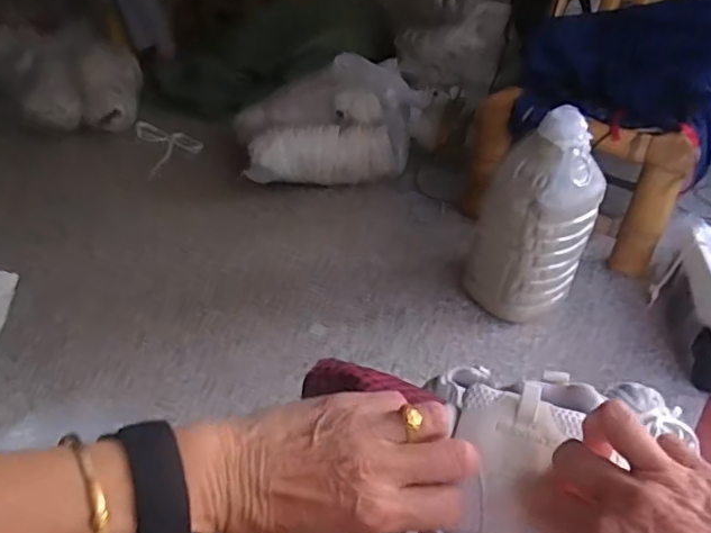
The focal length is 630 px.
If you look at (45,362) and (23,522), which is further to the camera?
(45,362)

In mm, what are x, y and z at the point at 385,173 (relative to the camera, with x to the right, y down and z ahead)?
(77, -235, 1581)

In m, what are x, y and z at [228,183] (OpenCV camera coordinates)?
(-0.330, -0.215, 1.622)

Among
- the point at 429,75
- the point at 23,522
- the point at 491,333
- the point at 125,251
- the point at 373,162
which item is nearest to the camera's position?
the point at 23,522

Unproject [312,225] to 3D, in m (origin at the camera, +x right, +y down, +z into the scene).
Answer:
(-0.103, -0.099, 1.501)

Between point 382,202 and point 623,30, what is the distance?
2.245 ft

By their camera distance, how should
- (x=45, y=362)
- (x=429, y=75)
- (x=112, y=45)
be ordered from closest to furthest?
(x=45, y=362) < (x=429, y=75) < (x=112, y=45)

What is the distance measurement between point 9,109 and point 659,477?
6.406ft

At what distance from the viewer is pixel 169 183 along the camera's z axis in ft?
5.222

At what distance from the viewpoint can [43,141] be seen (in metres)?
1.700

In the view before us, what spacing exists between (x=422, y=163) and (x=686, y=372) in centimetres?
85.5

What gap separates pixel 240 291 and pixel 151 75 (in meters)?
1.110

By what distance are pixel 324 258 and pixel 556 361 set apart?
1.755 ft

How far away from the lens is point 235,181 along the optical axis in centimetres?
162.8

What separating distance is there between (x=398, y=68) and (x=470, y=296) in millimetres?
820

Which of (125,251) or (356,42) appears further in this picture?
(356,42)

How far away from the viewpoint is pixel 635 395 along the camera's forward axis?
762 mm

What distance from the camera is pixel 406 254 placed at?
1401 mm

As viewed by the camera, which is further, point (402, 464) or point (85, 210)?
point (85, 210)

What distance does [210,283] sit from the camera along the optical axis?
4.199 feet

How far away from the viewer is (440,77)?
5.700 ft

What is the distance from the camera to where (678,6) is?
4.550ft

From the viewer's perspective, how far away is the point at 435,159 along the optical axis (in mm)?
1715
